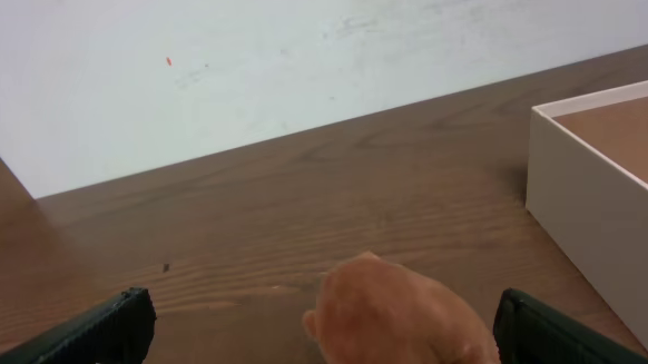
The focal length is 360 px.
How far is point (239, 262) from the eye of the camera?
0.376m

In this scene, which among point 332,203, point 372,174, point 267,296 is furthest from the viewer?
point 372,174

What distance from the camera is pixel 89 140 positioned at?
598mm

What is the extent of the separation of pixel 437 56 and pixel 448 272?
0.383 metres

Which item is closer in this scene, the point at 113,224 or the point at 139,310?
the point at 139,310

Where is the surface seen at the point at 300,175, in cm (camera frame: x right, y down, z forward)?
(-3.3, -0.9, 49.5)

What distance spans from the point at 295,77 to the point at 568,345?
542mm

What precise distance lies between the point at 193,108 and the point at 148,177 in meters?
0.143

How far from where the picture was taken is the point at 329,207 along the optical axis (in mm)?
418

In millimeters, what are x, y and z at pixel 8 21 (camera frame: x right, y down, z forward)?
(-445, -226, 498)

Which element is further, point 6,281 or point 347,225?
point 6,281

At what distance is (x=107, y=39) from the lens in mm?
519

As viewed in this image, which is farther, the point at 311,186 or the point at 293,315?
the point at 311,186

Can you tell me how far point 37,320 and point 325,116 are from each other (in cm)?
45.9

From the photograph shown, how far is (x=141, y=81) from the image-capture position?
0.554 meters

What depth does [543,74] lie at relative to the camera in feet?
1.897

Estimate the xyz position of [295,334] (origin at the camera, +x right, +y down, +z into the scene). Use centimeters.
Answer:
(-2.3, 12.1, 28.7)

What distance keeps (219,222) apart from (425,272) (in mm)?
257

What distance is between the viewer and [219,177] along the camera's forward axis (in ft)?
1.790

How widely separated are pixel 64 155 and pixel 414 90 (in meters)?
0.603

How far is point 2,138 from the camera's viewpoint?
0.586 m

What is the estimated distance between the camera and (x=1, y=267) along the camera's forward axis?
0.478 metres

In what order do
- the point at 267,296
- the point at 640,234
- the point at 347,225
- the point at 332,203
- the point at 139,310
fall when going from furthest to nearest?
the point at 332,203 > the point at 347,225 > the point at 267,296 > the point at 640,234 > the point at 139,310
